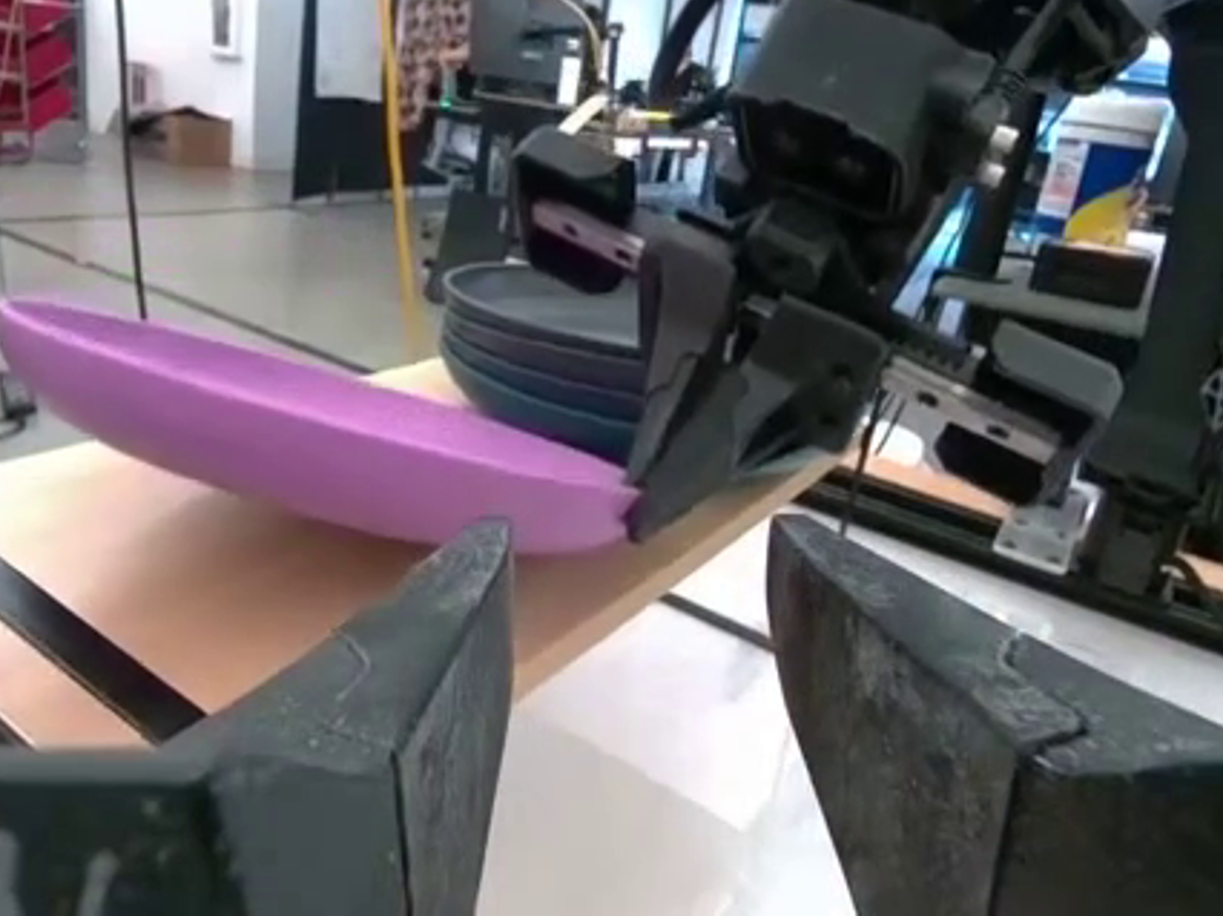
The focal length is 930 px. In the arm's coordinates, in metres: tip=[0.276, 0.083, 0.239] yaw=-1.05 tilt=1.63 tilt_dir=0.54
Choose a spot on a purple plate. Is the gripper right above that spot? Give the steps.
Purple plate: pixel (371, 458)
Going straight down, the gripper lands: below the image
Error right in the image: about -0.051 m
Error up in the image: about 0.106 m
Image right, in the arm's axes = (cos(yaw), sin(yaw)) = (cos(-1.05), sin(-1.05)) = (0.498, -0.867)
Image up, in the arm's axes = (-sin(yaw), cos(yaw)) = (0.867, 0.498)
Move = error right * image right + error up * image up = -0.051 * (0.498, -0.867) + 0.106 * (0.867, 0.498) = (0.067, 0.097) m
New position = tip + move = (0.276, 0.083) + (0.067, 0.097) = (0.343, 0.180) m
Distance to move = sqrt(0.067^2 + 0.097^2) = 0.118 m
Lined up (within 0.02 m)? 0.118 >= 0.02, so no
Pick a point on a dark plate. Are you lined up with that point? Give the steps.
Dark plate: pixel (575, 366)
Going straight down, the gripper lands: below the image
Error right in the image: about -0.002 m
Error up in the image: about 0.235 m
Image right, in the arm's axes = (cos(yaw), sin(yaw)) = (cos(-1.05), sin(-1.05)) = (0.498, -0.867)
Image up, in the arm's axes = (-sin(yaw), cos(yaw)) = (0.867, 0.498)
Move = error right * image right + error up * image up = -0.002 * (0.498, -0.867) + 0.235 * (0.867, 0.498) = (0.203, 0.119) m
New position = tip + move = (0.276, 0.083) + (0.203, 0.119) = (0.479, 0.202) m
Distance to move = sqrt(0.203^2 + 0.119^2) = 0.235 m
Lined up (within 0.02 m)? 0.235 >= 0.02, so no
